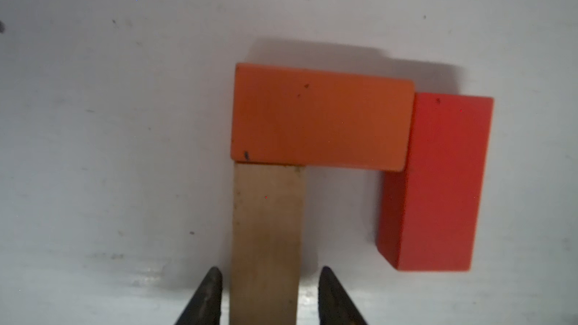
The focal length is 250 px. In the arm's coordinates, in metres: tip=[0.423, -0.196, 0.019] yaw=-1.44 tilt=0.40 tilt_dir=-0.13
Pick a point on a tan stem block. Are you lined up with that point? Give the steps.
Tan stem block: pixel (267, 248)
Spot straight below the gripper: (268, 278)
Gap right in the picture ≈ -0.002 m
Gap up in the picture ≈ 0.016 m
Picture right, in the arm's axes = (cos(yaw), sin(yaw)) = (cos(-1.44), sin(-1.44)) = (0.130, -0.991)
Picture up, in the arm's axes = (-sin(yaw), cos(yaw)) = (0.991, 0.130)
Move = gap right × picture right + gap up × picture up = -0.002 × (0.130, -0.991) + 0.016 × (0.991, 0.130) = (0.016, 0.004) m
Target = tip + move = (0.423, -0.196) + (0.016, 0.004) = (0.439, -0.192) m
Length of the move = √(0.016² + 0.004²) = 0.016 m
Lined up (within 0.02 m)? 0.016 < 0.02, so yes
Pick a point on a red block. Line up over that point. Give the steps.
Red block: pixel (434, 183)
Spot straight below the gripper: (268, 278)
Gap right in the picture ≈ 0.056 m
Gap up in the picture ≈ 0.037 m
Picture right, in the arm's axes = (cos(yaw), sin(yaw)) = (cos(-1.44), sin(-1.44)) = (0.130, -0.991)
Picture up, in the arm's axes = (-sin(yaw), cos(yaw)) = (0.991, 0.130)
Move = gap right × picture right + gap up × picture up = 0.056 × (0.130, -0.991) + 0.037 × (0.991, 0.130) = (0.044, -0.051) m
Target = tip + move = (0.423, -0.196) + (0.044, -0.051) = (0.467, -0.247) m
Length of the move = √(0.044² + (-0.051)²) = 0.067 m
Lined up to begin with (within 0.02 m)? 0.067 ≥ 0.02, so no
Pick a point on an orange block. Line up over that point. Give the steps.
Orange block: pixel (321, 117)
Spot straight below the gripper: (268, 278)
Gap right in the picture ≈ 0.016 m
Gap up in the picture ≈ 0.058 m
Picture right, in the arm's axes = (cos(yaw), sin(yaw)) = (cos(-1.44), sin(-1.44)) = (0.130, -0.991)
Picture up, in the arm's axes = (-sin(yaw), cos(yaw)) = (0.991, 0.130)
Move = gap right × picture right + gap up × picture up = 0.016 × (0.130, -0.991) + 0.058 × (0.991, 0.130) = (0.060, -0.008) m
Target = tip + move = (0.423, -0.196) + (0.060, -0.008) = (0.483, -0.204) m
Length of the move = √(0.060² + (-0.008)²) = 0.061 m
Lined up to begin with (within 0.02 m)? 0.061 ≥ 0.02, so no
